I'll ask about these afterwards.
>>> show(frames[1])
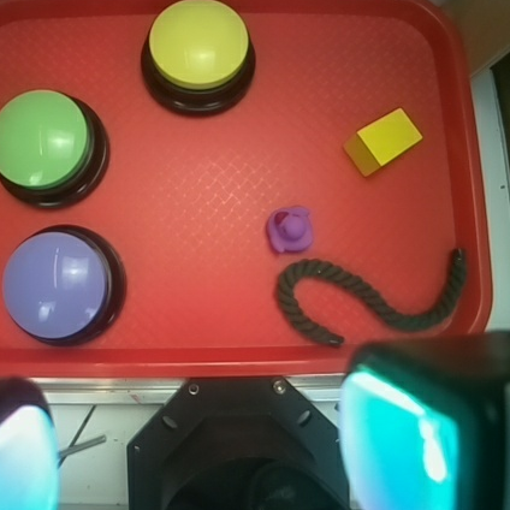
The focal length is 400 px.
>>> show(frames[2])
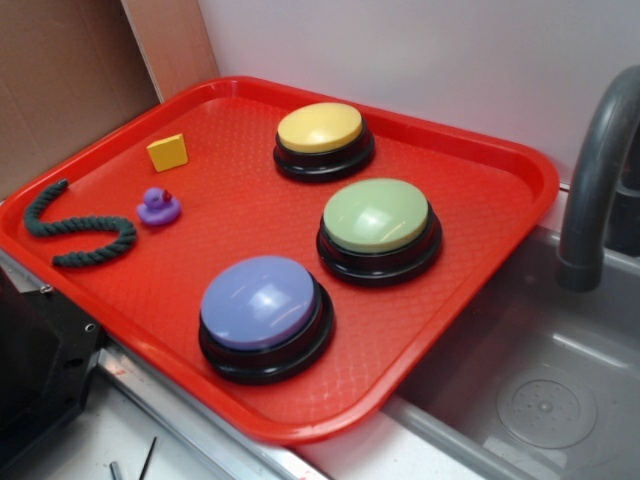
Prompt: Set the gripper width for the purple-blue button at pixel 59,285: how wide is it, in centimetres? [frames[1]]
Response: 6.7 centimetres wide.

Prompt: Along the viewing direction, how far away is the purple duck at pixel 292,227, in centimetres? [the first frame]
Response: It's roughly 28.0 centimetres from the lens.

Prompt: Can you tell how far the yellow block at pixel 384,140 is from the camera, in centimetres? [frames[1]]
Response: It's about 28.8 centimetres away.

